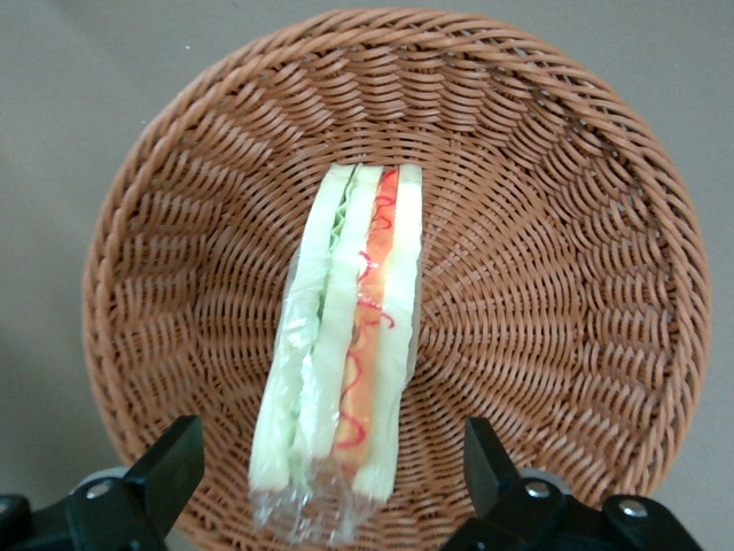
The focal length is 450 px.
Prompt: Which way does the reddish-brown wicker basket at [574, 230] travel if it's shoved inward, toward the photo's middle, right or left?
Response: left

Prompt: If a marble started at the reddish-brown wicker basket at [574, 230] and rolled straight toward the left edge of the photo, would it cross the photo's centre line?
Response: yes

